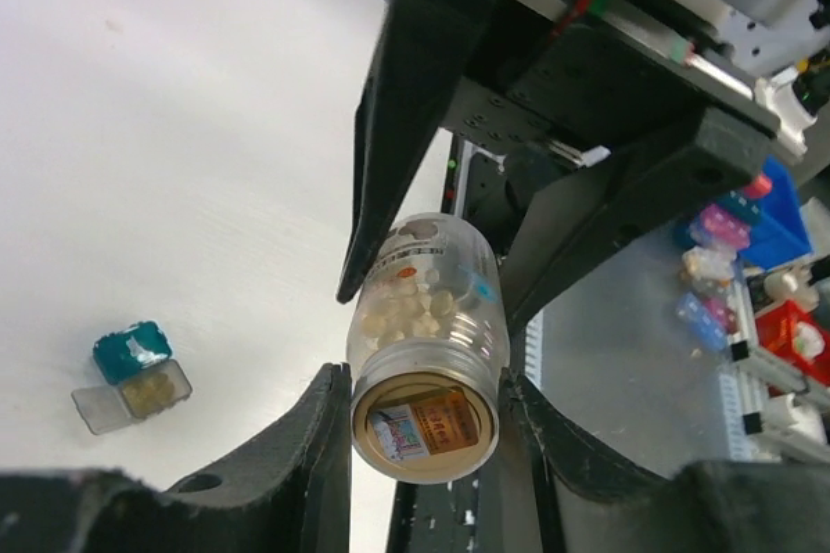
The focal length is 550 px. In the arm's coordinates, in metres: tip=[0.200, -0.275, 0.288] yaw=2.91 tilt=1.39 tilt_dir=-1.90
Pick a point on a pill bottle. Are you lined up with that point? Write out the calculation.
Pill bottle: at (428, 343)
Spot straight below the gripper: (428, 378)
Error right in the picture ≈ -0.006 m
Error up in the picture ≈ 0.005 m
Picture right, in the arm's axes = (cos(yaw), sin(yaw)) = (cos(2.91), sin(2.91)) = (-0.973, 0.230)
Picture up, in the arm's axes = (-sin(yaw), cos(yaw)) = (-0.230, -0.973)
Move = error right × picture right + error up × picture up = -0.006 × (-0.973, 0.230) + 0.005 × (-0.230, -0.973) = (0.005, -0.006) m
Goal = tip + move = (0.200, -0.275) + (0.005, -0.006) = (0.205, -0.281) m
Length of the move = √(0.005² + (-0.006)²) = 0.008 m
Lined up (within 0.02 m)? 0.008 < 0.02, so yes
